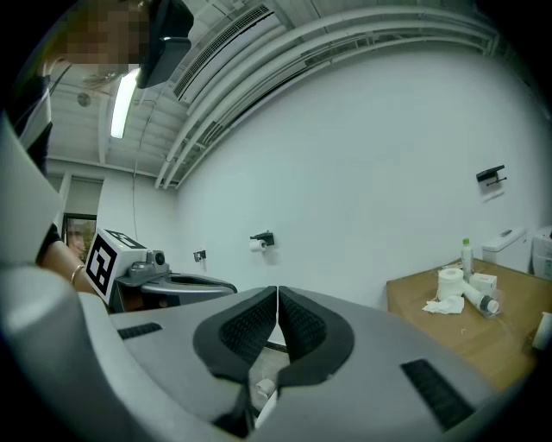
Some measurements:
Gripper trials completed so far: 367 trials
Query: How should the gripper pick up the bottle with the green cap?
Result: Grip it gently around the middle and keep it upright, taking care not to knock over the things next to it.
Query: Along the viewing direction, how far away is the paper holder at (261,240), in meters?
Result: 0.993
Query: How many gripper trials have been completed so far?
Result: 367 trials
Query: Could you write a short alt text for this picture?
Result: Fisheye view past a gripper's dark jaws toward a pale wall and a wooden table with white items on it.
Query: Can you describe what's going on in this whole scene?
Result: A wide, curved view looks past a grey gripper with dark jaws into a room with pale walls and exposed pipes near the ceiling. A wooden table on the right holds a bottle and some white items, while a person stands on the left near another device with a black and white square marker.
